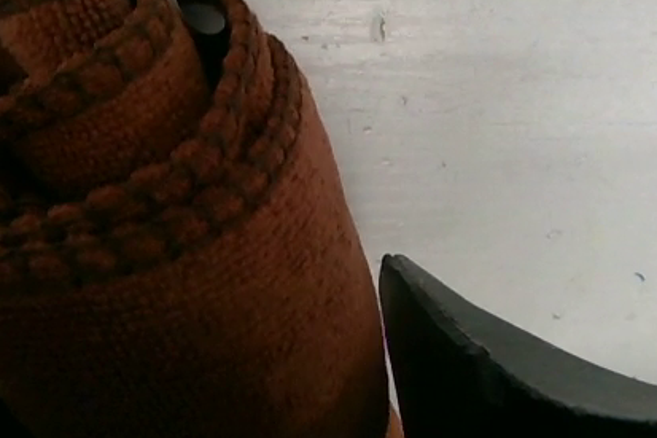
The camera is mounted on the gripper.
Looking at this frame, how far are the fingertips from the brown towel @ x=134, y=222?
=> 7.6 cm.
